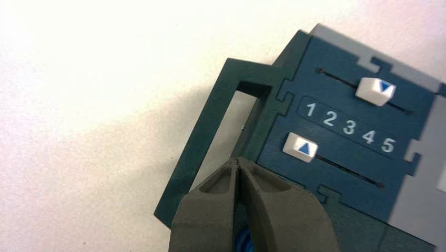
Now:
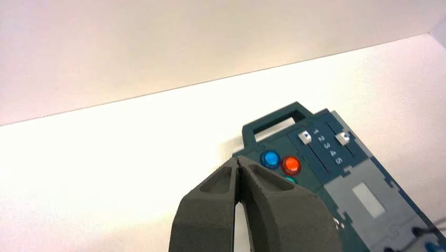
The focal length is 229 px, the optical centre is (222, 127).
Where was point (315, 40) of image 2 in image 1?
out of view
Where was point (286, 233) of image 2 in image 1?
on the gripper
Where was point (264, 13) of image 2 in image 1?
out of view
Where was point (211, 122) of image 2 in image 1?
out of view
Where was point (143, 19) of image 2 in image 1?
out of view
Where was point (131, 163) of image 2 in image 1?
[32, 56]
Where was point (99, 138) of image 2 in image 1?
out of view
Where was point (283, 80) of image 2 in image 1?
out of view
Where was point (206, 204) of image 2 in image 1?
on the gripper
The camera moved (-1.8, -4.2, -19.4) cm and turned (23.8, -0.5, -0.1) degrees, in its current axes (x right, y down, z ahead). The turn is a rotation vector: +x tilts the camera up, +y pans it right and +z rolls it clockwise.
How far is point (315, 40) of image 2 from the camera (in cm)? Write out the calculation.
Same point in image 1: out of view, so can't triangulate
Estimated depth ≈ 51.2 cm
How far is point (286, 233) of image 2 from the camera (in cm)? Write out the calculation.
Same point in image 1: it moves with the camera, so can't triangulate
Estimated depth ≈ 6.9 cm
